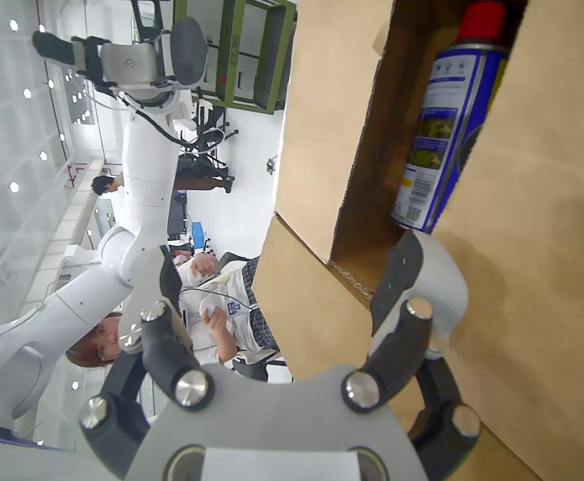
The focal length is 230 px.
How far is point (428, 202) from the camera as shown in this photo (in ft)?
0.66

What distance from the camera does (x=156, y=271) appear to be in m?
0.10

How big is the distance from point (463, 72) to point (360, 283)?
0.581 feet

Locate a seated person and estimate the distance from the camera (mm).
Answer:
[215, 318], 934 mm

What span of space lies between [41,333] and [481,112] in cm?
66.5

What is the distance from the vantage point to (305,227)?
0.21 metres

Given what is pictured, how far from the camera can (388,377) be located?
6.3cm

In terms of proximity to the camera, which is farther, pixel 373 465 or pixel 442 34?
pixel 442 34

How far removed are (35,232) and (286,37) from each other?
5493 mm

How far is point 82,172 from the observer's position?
4.84m

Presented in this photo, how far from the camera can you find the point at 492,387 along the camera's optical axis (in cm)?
9.6

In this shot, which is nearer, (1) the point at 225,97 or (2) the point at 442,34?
(2) the point at 442,34

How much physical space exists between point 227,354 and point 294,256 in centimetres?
88.8

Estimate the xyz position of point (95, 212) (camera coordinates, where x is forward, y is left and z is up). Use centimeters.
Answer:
(478.5, 443.4, 62.3)

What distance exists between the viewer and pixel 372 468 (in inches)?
1.93

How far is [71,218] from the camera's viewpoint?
4417 millimetres

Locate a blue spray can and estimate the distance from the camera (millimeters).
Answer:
(446,135), 177 millimeters

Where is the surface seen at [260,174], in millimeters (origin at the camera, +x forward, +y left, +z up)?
(2162, 321, 624)

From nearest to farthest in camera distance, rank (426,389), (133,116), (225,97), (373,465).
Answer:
(373,465) → (426,389) → (133,116) → (225,97)
